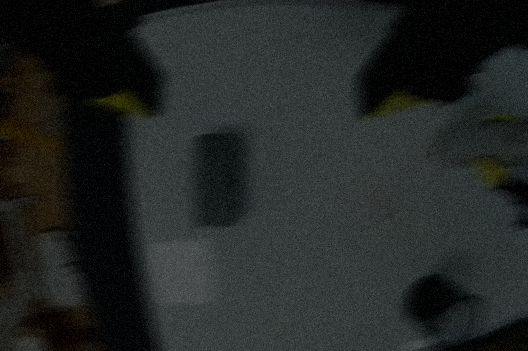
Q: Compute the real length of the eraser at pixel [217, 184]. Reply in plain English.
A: The longest measurement of the eraser at pixel [217, 184] is around 10.9 centimetres.
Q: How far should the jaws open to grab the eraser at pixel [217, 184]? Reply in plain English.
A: The eraser at pixel [217, 184] measures 5.3 centimetres across.
